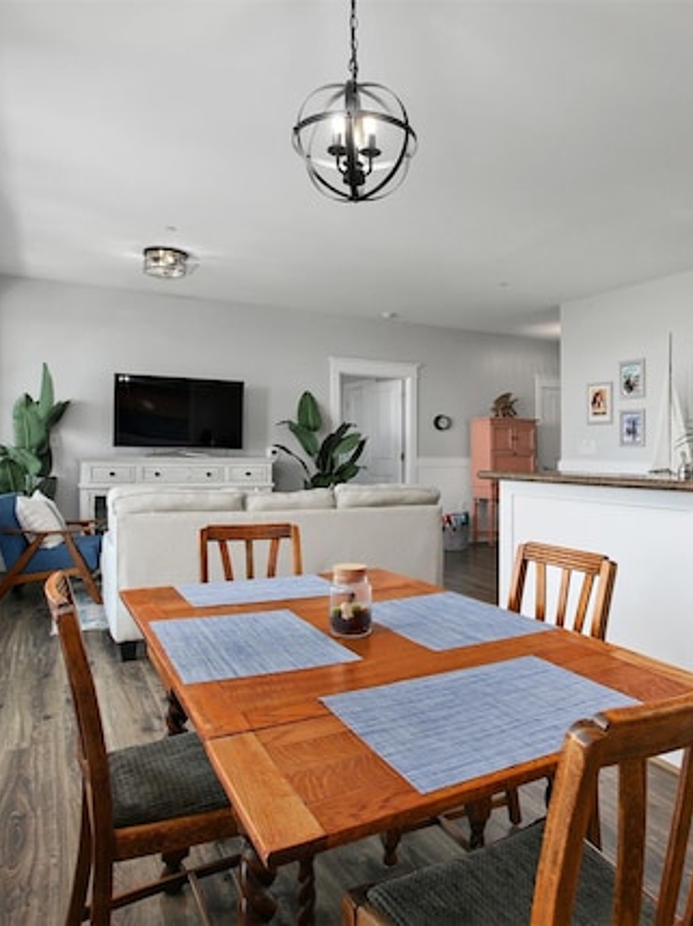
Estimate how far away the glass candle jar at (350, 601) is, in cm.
151.8
